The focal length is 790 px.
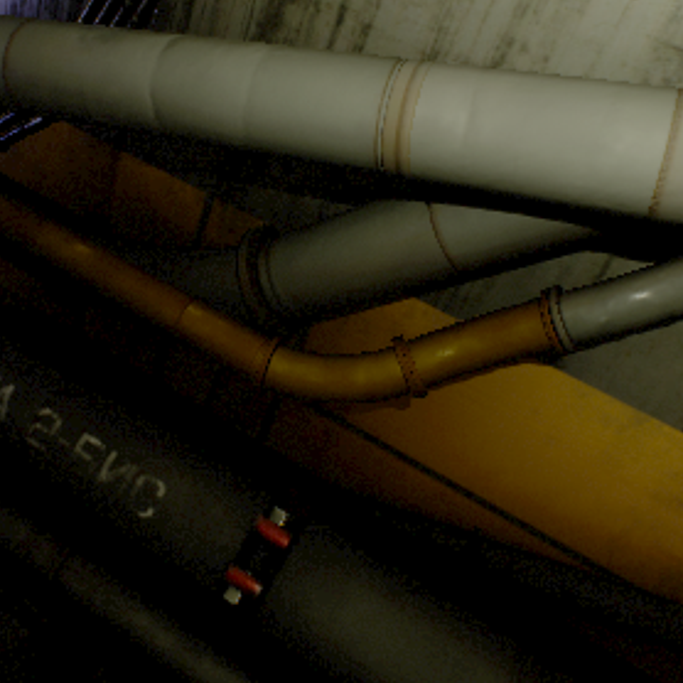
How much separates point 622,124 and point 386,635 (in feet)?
9.21

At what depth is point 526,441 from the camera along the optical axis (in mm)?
4899

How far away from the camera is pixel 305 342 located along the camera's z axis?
16.9 ft

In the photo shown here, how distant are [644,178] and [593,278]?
1485 millimetres

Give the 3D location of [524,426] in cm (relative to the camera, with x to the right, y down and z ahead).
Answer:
(102, 47, 486)

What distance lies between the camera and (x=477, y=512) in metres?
5.22

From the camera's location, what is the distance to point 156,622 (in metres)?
4.28

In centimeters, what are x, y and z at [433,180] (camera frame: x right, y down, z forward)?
(36, -68, 328)

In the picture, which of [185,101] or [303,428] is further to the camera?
[303,428]

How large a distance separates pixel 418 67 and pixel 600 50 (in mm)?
1225

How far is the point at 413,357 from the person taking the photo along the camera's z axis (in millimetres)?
3967

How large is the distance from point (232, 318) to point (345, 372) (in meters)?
0.67

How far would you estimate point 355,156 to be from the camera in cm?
329

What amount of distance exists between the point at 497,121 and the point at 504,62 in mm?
1225

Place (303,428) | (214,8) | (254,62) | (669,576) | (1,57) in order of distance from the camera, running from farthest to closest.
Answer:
(303,428), (669,576), (214,8), (1,57), (254,62)

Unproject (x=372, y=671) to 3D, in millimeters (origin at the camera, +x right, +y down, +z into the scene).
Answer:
(119, 1685, 4312)

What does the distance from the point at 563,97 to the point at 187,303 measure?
2.10 meters

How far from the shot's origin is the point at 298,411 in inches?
213

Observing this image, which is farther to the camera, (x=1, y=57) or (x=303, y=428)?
(x=303, y=428)

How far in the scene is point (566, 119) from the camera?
9.70ft

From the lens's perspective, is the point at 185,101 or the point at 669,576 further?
the point at 669,576

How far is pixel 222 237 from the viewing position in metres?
5.05

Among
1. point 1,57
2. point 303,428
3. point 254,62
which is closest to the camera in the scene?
point 254,62
